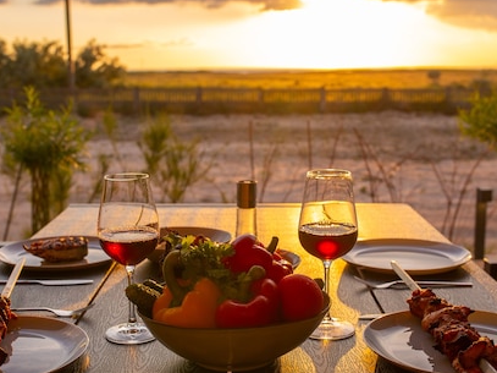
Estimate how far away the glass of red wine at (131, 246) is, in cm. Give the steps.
Edge pixels: (127, 173), (127, 345)
Real size ~ 30.2 cm
Size in the image = 345 - 173 = 172 px
Focal length ~ 790 px
Depth = focal length * real size / size in the image = 790 * 30.2 / 172 = 138.7 cm
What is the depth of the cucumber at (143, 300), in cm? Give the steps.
Edge pixels: (125, 293), (161, 293)
Real size ~ 5.5 cm
Size in the image = 161 - 125 = 36 px
Depth = focal length * real size / size in the image = 790 * 5.5 / 36 = 120.7 cm
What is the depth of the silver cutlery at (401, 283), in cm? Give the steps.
Edge pixels: (356, 281), (472, 287)
Real size ~ 25.4 cm
Size in the image = sqrt((472 - 356)**2 + (287 - 281)**2) = 116 px
Depth = focal length * real size / size in the image = 790 * 25.4 / 116 = 173.0 cm
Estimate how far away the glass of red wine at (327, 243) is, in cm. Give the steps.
Edge pixels: (328, 168), (328, 340)
Real size ~ 30.8 cm
Size in the image = 340 - 168 = 172 px
Depth = focal length * real size / size in the image = 790 * 30.8 / 172 = 141.5 cm
